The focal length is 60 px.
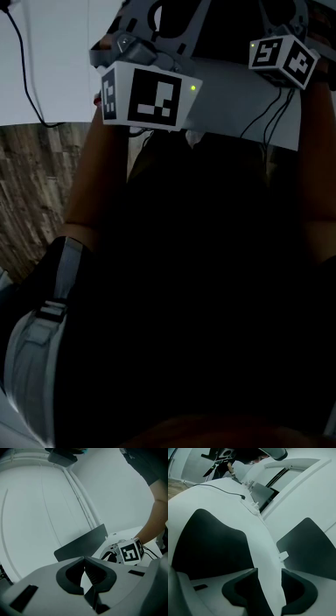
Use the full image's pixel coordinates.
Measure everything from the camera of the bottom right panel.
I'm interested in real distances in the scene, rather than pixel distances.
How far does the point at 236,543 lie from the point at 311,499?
66.6cm

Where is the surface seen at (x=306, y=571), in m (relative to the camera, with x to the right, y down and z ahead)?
(0.223, 0.171, 0.155)

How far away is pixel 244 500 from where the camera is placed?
59.1 centimetres

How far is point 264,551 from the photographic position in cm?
25.9

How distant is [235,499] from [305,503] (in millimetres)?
604

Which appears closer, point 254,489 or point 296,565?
point 296,565

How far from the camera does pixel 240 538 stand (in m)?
0.229

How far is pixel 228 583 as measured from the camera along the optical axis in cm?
5.0

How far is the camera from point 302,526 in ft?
0.776

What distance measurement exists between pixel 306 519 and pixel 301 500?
0.351 m

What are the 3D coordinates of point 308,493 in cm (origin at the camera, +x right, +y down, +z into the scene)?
(49.8, -38.9, 36.7)

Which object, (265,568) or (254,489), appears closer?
(265,568)

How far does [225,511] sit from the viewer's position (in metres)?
0.300

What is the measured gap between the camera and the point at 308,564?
0.533 ft

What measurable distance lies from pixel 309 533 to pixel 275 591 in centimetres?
28.5

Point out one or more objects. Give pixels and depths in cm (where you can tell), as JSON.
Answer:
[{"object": "similar dark panel", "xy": [312, 552], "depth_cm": 16.3}, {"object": "desk mat", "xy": [209, 544]}]

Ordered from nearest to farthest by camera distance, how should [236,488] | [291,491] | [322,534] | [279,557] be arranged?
[322,534] < [279,557] < [291,491] < [236,488]

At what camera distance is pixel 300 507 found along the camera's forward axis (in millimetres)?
418
